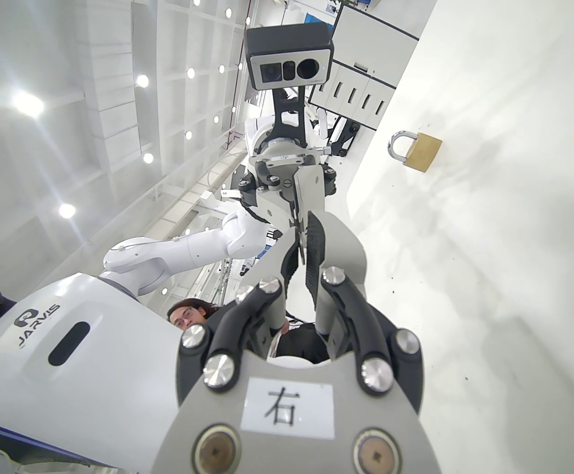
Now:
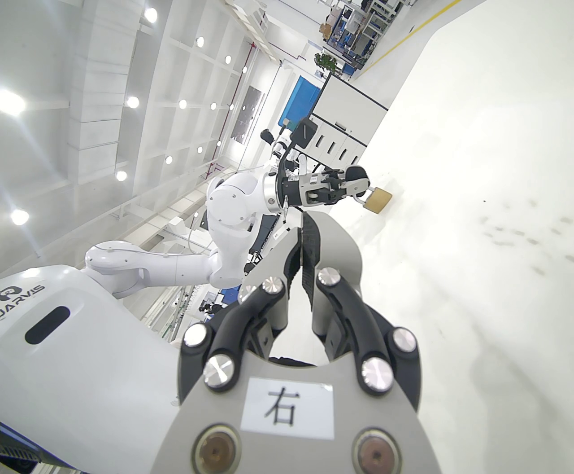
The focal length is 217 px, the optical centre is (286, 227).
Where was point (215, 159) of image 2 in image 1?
[232, 126]
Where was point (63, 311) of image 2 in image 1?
[83, 326]
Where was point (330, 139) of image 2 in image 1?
[349, 85]
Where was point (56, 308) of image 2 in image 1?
[75, 325]
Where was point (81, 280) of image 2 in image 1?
[95, 291]
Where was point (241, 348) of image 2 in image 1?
on the gripper
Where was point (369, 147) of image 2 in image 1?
[400, 92]
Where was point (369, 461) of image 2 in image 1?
on the gripper
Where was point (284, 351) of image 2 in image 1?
hidden
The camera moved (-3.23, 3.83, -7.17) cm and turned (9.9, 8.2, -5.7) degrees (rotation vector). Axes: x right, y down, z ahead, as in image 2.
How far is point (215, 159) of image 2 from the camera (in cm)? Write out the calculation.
In image 1: (232, 126)
Lens distortion: small
Corrected for the turn = (232, 126) rotated by (-9.9, -8.2, 5.7) degrees = (211, 159)
Parallax in x = 211 − 215 = -4 px, too small to triangulate
Estimated depth ≈ 582.9 cm
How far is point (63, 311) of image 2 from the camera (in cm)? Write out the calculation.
In image 1: (83, 326)
Lens distortion: too large to triangulate
Estimated depth ≈ 32.3 cm
